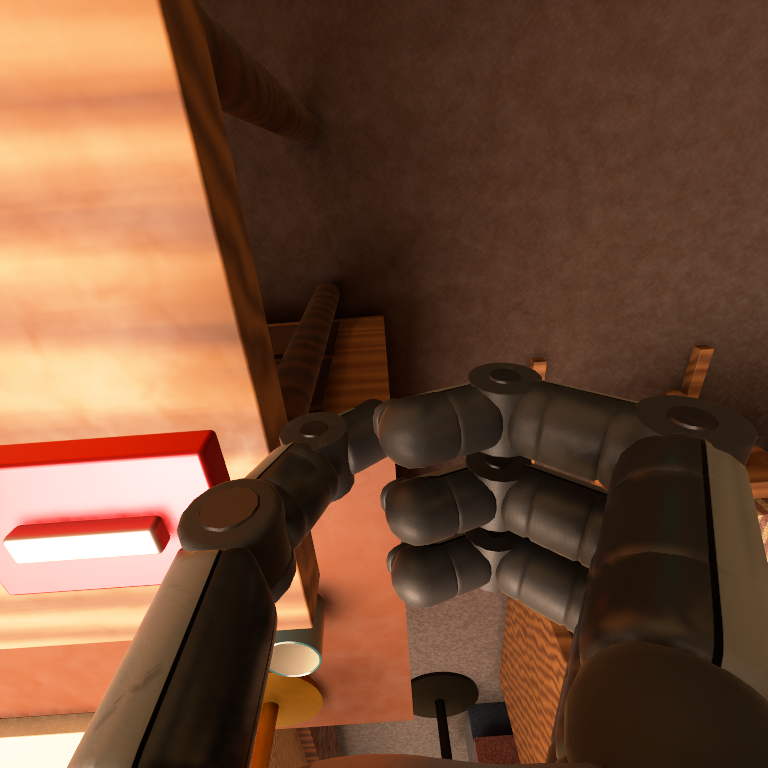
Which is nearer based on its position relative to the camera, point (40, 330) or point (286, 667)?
point (40, 330)

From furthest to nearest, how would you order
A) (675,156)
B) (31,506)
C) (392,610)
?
(675,156) > (392,610) > (31,506)

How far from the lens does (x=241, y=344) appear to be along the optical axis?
0.699 feet

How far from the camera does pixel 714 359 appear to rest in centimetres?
112.3

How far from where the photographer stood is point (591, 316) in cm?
105.7

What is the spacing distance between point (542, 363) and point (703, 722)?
3.686ft

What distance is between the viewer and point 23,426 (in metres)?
0.23

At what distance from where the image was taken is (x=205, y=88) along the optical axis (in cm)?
18.7

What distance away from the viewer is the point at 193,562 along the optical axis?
0.07 m

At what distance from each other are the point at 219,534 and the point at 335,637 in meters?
0.78

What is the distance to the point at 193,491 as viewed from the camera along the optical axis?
0.436ft

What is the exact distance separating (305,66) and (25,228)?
2.730 feet

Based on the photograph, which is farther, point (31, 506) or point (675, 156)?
point (675, 156)

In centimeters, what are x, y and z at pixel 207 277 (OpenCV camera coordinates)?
(-8.5, -5.1, 19.7)

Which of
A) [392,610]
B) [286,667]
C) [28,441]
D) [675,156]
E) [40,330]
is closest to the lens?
[40,330]

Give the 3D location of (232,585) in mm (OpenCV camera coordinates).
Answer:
(-27, 36, 72)

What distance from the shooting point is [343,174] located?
0.89m

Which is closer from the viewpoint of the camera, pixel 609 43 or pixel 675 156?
pixel 609 43

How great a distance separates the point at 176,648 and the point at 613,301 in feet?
3.88

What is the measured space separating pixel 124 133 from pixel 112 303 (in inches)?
3.01

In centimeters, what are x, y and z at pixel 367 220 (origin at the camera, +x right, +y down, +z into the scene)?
(-3.8, -37.5, 93.7)

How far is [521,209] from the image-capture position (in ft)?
3.07

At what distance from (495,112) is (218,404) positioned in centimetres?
90.5
